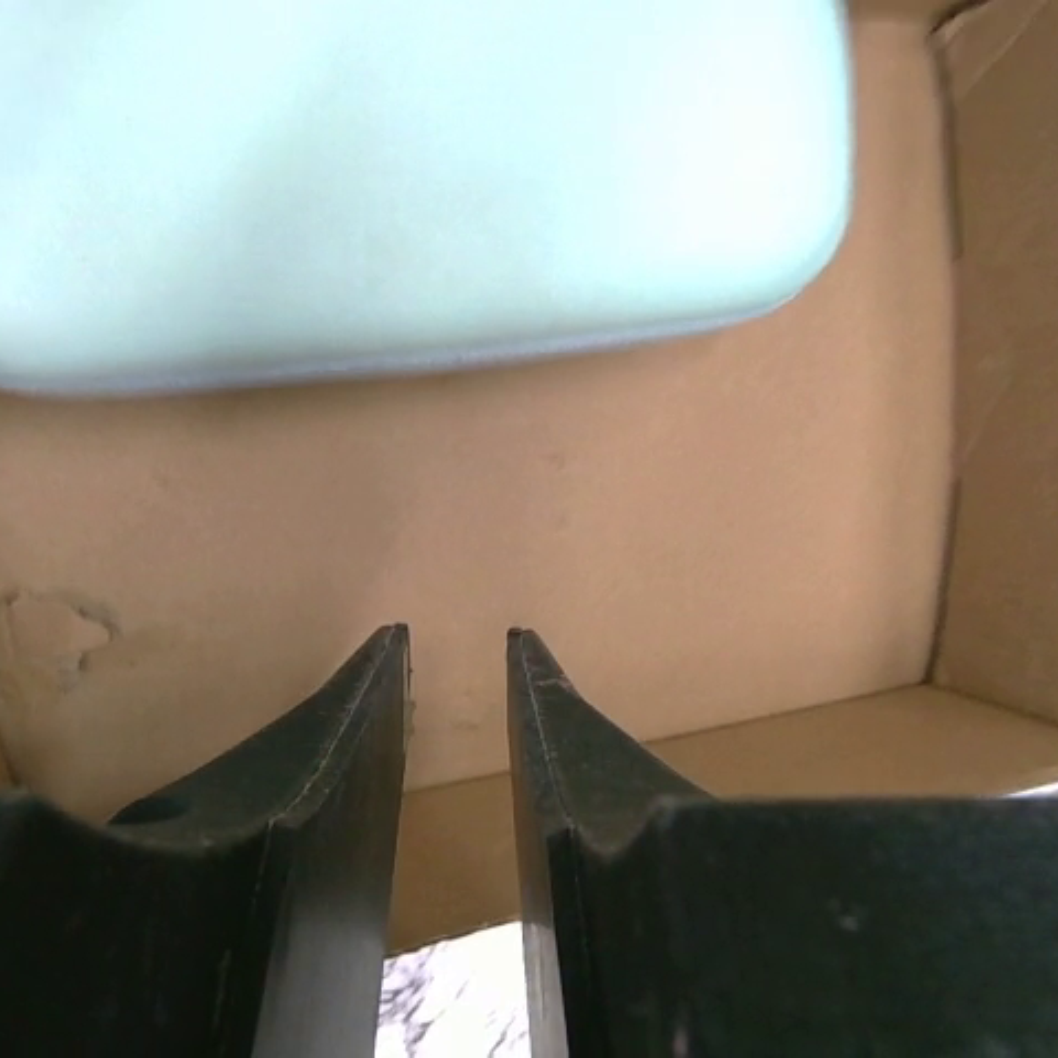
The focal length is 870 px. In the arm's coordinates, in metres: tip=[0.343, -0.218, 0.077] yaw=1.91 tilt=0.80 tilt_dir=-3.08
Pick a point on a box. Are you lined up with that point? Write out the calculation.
Box: pixel (847, 545)
Going straight down, the gripper lands at: (401, 592)
Gap right in the image ~ 0.124 m
Gap up in the image ~ 0.007 m
Image right, in the arm's axes = (cos(yaw), sin(yaw)) = (cos(1.91), sin(1.91)) = (-0.333, 0.943)
Image up, in the arm's axes = (-sin(yaw), cos(yaw)) = (-0.943, -0.333)
Move = gap right * image right + gap up * image up = 0.124 * (-0.333, 0.943) + 0.007 * (-0.943, -0.333) = (-0.048, 0.115) m
New position = tip + move = (0.343, -0.218) + (-0.048, 0.115) = (0.295, -0.103) m
Distance to move = sqrt((-0.048)**2 + 0.115**2) = 0.125 m
Lined up (within 0.02 m)? 0.125 >= 0.02, so no
